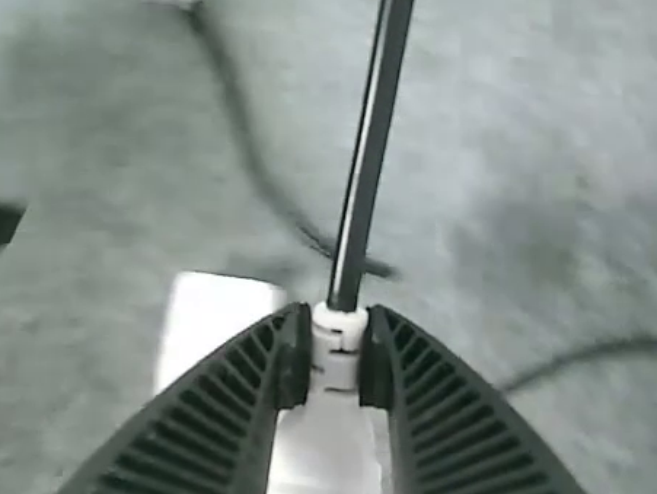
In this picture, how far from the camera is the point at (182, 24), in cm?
Approximately 24.1 cm
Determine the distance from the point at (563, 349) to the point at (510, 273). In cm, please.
Approximately 3.0 cm
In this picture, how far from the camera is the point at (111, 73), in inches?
Approximately 9.5 in
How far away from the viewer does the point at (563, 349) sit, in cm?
Approximately 21.6 cm
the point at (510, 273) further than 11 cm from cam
Yes
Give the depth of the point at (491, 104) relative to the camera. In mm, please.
Approximately 225 mm
